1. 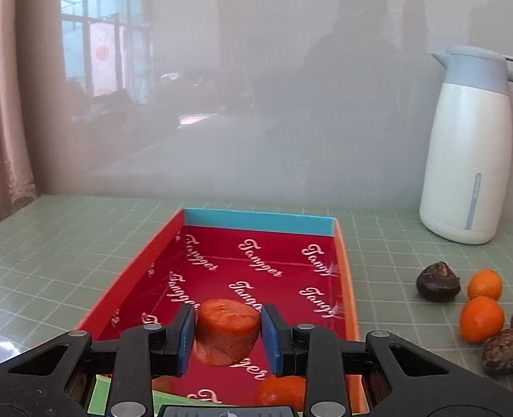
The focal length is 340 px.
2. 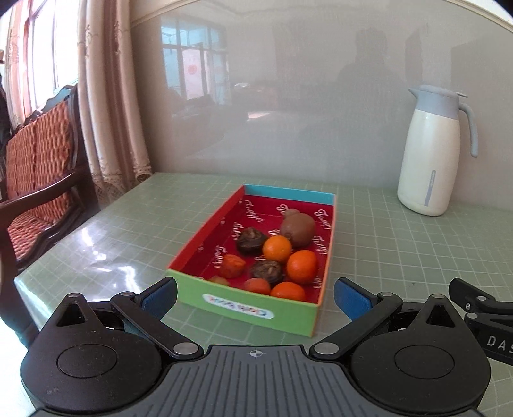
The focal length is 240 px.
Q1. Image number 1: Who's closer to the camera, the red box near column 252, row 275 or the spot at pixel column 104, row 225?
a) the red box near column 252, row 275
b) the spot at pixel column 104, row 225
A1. a

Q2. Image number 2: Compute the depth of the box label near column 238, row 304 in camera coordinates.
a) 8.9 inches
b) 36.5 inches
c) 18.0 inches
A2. a

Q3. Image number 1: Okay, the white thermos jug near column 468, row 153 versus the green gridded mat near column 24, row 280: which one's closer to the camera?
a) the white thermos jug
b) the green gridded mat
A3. b

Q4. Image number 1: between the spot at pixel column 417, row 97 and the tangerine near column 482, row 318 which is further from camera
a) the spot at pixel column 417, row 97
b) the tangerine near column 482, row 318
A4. a

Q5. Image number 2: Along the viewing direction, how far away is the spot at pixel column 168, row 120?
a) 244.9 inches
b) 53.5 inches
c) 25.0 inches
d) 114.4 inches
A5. c

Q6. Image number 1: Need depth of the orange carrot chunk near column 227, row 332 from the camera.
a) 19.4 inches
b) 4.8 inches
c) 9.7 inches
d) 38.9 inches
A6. b

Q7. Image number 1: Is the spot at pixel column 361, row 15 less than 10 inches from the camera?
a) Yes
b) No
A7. b

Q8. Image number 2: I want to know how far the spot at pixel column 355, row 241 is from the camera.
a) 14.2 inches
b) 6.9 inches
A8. a

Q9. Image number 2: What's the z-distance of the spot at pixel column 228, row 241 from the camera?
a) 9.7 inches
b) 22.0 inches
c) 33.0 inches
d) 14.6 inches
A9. d

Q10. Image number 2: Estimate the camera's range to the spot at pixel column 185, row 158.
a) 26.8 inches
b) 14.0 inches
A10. a

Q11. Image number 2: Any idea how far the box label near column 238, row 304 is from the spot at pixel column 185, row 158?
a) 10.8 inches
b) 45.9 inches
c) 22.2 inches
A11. c

